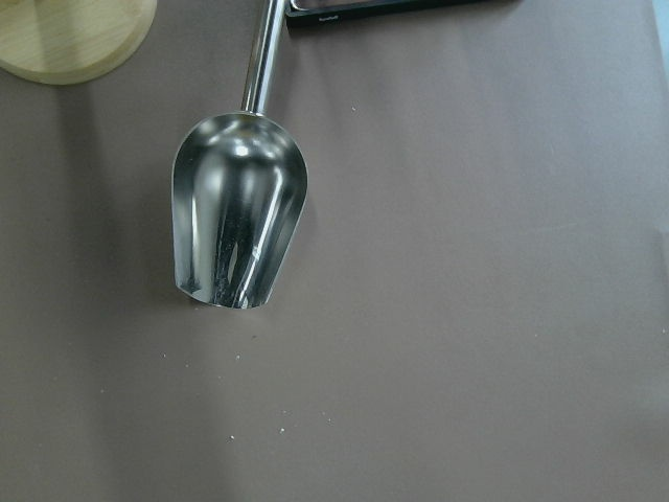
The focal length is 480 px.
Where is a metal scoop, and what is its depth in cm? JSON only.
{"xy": [240, 167], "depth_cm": 35.4}
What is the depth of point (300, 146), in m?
0.390
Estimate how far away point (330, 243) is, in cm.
39.0
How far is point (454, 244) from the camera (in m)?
0.399
